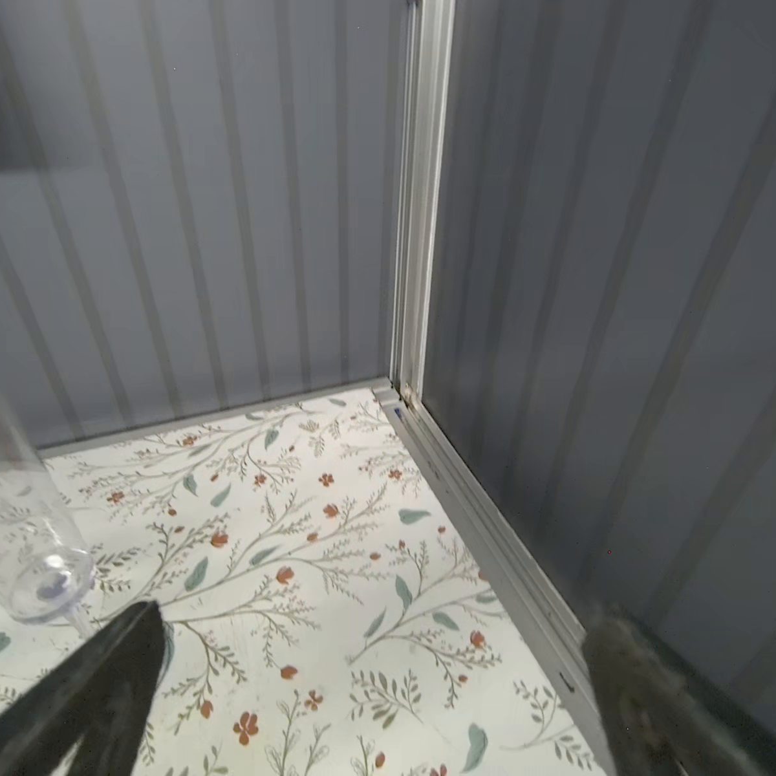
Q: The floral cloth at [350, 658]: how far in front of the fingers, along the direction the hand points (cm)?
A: It's 14 centimeters.
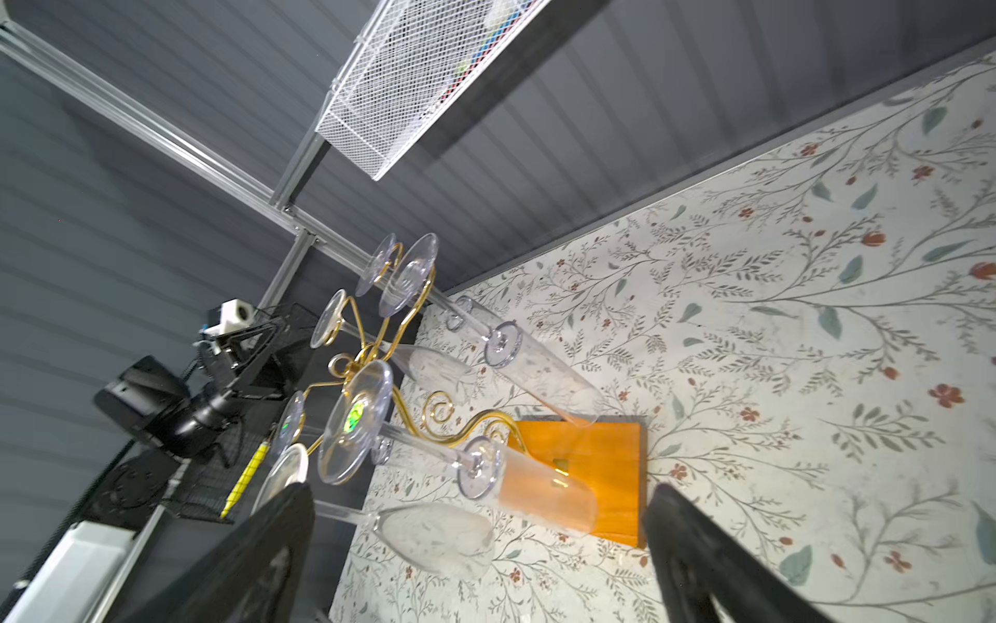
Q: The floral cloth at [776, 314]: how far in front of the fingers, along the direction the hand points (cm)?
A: It's 27 centimeters.
